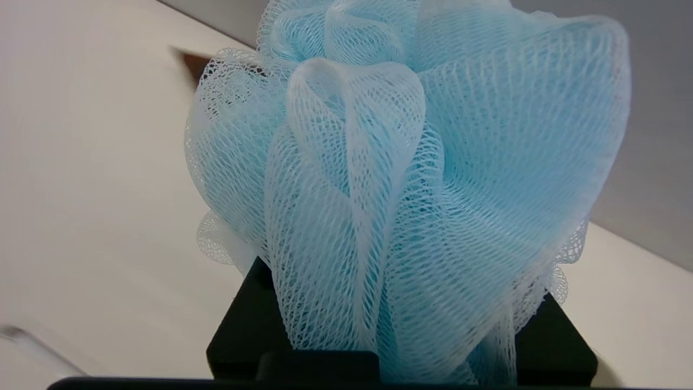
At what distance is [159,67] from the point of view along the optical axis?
1.135 ft

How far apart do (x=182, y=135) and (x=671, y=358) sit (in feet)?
1.51

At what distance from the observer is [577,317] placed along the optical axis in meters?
0.29

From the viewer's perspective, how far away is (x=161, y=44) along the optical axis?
0.35 metres

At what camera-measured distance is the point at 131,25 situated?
36.0 cm

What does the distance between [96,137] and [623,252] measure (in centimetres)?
48.7

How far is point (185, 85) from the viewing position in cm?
34.1

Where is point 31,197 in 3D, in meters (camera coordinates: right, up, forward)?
(-0.264, 0.001, 0.291)

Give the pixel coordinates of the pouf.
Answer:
[411, 179]

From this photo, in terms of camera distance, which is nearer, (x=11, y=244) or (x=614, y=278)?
(x=11, y=244)

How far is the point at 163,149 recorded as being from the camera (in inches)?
12.45

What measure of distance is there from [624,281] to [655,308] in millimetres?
31

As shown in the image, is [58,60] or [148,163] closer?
[148,163]

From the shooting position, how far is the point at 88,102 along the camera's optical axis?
0.33 m

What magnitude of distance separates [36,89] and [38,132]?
0.05 meters

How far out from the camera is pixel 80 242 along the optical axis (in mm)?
282

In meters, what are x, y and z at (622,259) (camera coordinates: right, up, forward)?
(0.246, -0.054, 0.314)

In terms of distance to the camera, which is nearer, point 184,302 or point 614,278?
point 184,302
